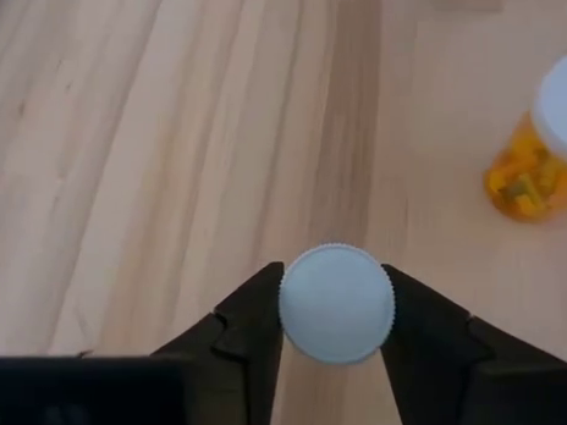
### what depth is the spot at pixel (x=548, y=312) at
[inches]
6.5

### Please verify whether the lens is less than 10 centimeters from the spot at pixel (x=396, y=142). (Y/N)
N.

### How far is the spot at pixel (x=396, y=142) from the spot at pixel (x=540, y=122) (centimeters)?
8.0

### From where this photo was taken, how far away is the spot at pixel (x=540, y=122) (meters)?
0.128

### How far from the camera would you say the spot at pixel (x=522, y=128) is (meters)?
0.146

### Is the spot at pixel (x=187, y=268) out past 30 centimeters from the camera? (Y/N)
N.

